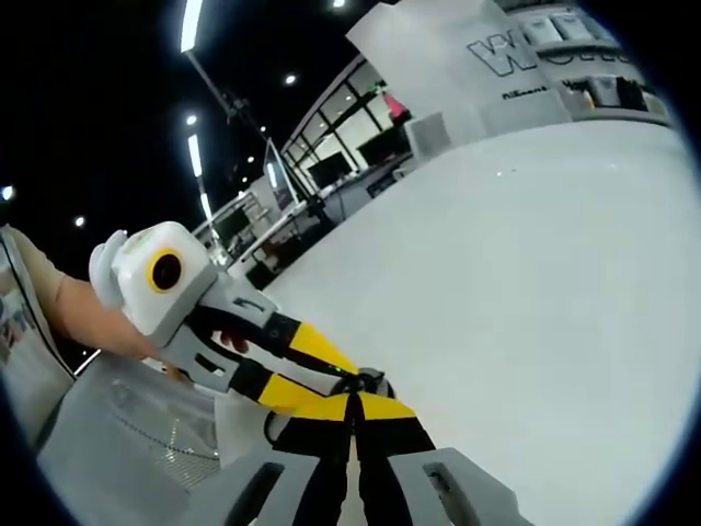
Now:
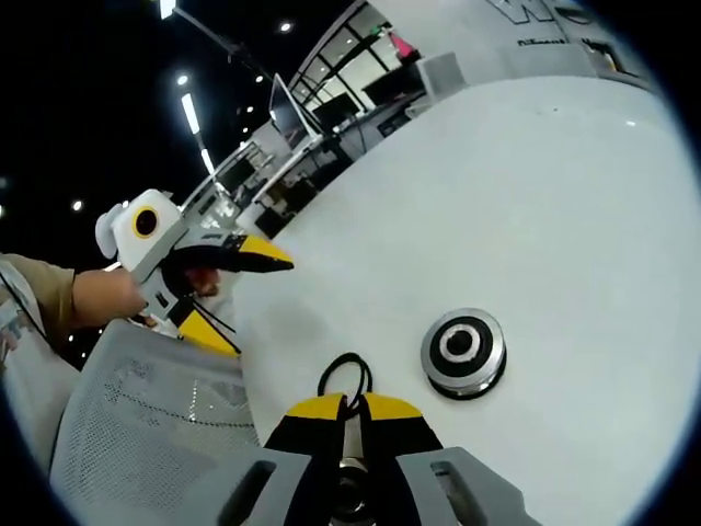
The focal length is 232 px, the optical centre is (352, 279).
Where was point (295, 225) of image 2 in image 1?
[277, 283]
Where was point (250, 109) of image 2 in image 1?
[251, 159]
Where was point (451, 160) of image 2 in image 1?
[408, 232]
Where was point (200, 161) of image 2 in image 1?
[199, 205]
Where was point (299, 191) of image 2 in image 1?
[292, 246]
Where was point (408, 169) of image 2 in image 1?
[372, 240]
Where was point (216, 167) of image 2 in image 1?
[213, 213]
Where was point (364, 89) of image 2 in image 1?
[358, 148]
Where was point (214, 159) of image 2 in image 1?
[212, 205]
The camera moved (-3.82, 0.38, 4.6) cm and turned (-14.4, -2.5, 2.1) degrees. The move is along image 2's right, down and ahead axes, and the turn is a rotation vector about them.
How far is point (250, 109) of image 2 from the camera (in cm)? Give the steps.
Same point in image 1: (251, 159)
Lens distortion: too large to triangulate
Depth: about 287.9 cm
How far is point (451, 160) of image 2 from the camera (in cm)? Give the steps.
Same point in image 1: (408, 232)
Lens distortion: too large to triangulate
Depth: about 26.3 cm
